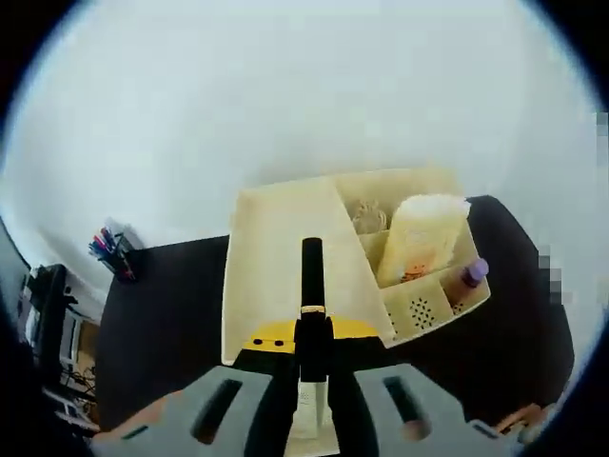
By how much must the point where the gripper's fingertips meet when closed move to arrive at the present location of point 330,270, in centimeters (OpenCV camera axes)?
(2.3, -1.3, 5.5)

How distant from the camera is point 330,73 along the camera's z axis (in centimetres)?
21.5

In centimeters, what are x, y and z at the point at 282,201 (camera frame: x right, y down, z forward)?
(-3.4, -3.6, 26.0)

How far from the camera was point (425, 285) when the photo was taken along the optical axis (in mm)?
253

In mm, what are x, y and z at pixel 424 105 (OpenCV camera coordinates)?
(201, -213, 254)

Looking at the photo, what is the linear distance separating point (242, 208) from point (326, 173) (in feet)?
0.536

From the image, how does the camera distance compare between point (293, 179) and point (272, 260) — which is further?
point (293, 179)

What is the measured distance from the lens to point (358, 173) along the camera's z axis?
0.273 meters

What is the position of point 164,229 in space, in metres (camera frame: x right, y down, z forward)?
(-0.326, 0.002, 0.370)

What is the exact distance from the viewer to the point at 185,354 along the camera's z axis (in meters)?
0.235

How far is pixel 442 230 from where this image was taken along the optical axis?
0.203 meters

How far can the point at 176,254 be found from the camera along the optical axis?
38.3 cm

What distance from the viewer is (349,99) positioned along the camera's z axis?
0.810 feet

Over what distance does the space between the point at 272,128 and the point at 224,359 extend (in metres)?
0.288

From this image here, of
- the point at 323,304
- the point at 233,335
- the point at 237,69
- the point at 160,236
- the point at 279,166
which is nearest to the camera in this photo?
the point at 323,304

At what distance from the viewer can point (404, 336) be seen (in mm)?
236

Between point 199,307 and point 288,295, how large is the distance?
0.230 metres

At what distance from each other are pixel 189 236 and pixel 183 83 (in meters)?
0.321

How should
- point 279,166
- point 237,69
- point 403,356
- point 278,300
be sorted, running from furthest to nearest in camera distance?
point 279,166 > point 403,356 > point 237,69 > point 278,300

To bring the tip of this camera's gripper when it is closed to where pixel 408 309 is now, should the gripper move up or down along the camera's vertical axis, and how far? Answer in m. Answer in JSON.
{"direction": "down", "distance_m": 0.074}

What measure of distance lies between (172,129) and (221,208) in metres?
0.177

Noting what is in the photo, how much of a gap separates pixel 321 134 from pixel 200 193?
0.769ft

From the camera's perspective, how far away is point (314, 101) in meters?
0.245

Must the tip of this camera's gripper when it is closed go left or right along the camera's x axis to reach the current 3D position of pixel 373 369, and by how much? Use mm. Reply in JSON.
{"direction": "right", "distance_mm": 26}

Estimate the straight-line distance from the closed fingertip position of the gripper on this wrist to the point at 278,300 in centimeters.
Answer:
5.1

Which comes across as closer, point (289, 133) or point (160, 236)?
point (289, 133)
